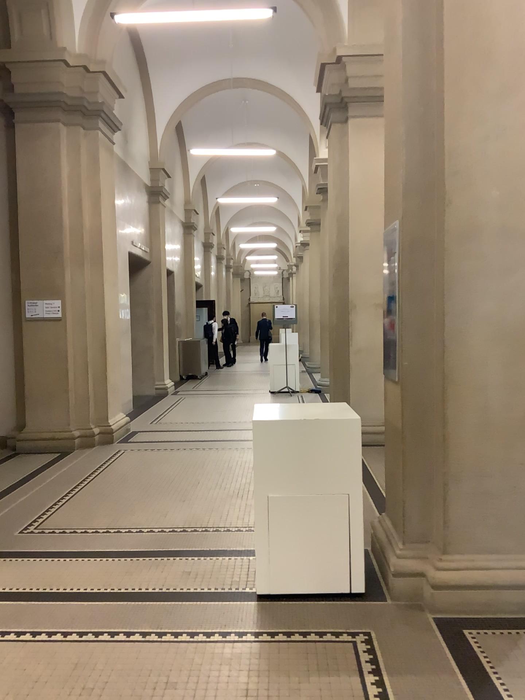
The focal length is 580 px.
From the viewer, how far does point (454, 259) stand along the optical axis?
3.08m

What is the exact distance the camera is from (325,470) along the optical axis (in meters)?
3.19

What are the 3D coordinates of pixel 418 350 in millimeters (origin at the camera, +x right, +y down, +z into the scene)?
(873, 43, 3229)

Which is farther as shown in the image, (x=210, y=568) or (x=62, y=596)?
(x=210, y=568)

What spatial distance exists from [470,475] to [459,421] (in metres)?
0.29

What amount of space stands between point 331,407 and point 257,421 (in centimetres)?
43

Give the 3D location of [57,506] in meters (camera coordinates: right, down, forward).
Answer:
(-1.67, 1.34, 4.75)

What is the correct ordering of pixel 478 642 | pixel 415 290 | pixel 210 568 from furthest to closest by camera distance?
1. pixel 210 568
2. pixel 415 290
3. pixel 478 642

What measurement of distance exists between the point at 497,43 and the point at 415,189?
0.81m

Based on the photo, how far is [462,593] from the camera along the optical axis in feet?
9.89

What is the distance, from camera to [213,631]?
2.85 m

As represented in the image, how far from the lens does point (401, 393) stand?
3330 millimetres

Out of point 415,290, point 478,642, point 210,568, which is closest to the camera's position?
point 478,642

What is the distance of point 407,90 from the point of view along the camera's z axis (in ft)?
10.3

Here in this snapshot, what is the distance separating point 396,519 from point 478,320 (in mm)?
1239

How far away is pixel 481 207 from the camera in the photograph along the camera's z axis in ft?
9.84

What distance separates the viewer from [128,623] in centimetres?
295

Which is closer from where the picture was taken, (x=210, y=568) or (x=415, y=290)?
(x=415, y=290)

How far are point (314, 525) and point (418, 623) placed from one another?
698 mm

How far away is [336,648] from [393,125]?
2.68m

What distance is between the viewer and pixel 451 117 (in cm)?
299

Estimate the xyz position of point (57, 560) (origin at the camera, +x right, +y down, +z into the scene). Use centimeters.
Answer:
(-131, 140, 374)

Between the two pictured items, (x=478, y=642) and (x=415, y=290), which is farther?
(x=415, y=290)
